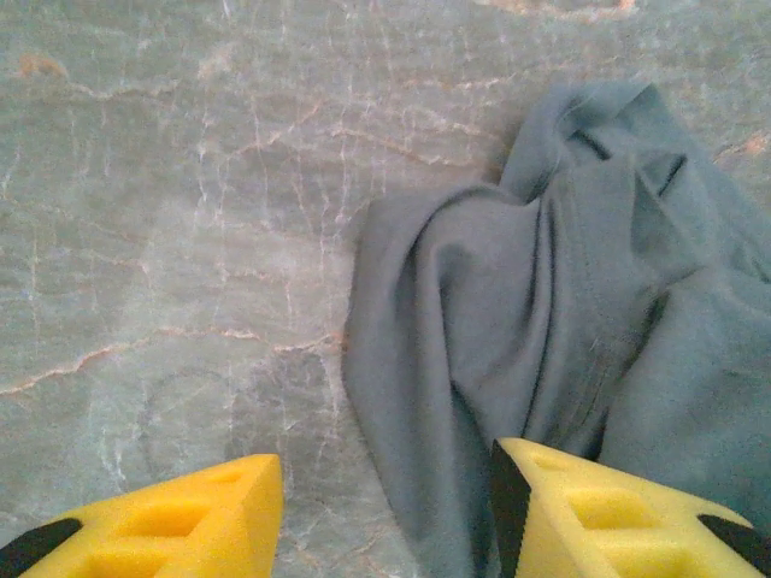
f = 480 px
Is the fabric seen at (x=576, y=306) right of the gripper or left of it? right
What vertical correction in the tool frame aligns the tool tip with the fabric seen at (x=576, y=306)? down: 0.9 inches
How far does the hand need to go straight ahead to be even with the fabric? 4.5 inches
